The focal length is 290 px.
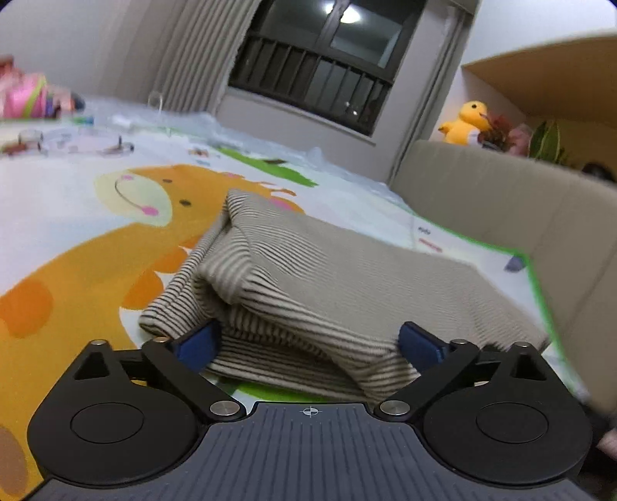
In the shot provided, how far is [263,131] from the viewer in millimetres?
2111

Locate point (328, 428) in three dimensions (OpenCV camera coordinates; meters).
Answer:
(0.004, 0.038, 0.055)

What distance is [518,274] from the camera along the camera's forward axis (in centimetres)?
48.1

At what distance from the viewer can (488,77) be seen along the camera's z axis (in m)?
1.128

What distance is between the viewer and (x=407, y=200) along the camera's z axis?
1.210m

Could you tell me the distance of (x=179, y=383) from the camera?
6.7cm

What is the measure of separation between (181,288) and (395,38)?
2.667 m

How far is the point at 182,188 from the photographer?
1.064 feet

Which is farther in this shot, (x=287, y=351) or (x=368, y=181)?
(x=368, y=181)

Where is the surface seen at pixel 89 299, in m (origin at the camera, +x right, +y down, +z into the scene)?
(-0.124, 0.025, 0.126)

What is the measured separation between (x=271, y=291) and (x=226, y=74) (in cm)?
230.3

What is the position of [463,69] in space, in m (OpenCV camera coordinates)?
(0.859, -1.038, 1.201)

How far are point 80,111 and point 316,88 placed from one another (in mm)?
1895

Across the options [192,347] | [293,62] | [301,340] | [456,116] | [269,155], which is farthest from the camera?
[293,62]

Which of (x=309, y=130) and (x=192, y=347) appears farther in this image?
(x=309, y=130)

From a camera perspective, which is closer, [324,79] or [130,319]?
[130,319]

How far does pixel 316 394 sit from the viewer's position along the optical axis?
12.7 centimetres

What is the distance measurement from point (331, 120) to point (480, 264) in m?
1.982

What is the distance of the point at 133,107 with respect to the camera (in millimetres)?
1010

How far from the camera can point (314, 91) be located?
6.918 feet

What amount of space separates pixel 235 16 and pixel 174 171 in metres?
2.178

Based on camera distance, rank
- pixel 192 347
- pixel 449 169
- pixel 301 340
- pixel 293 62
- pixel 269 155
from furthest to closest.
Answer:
pixel 293 62
pixel 449 169
pixel 269 155
pixel 301 340
pixel 192 347

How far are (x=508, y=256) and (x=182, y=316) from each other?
640mm
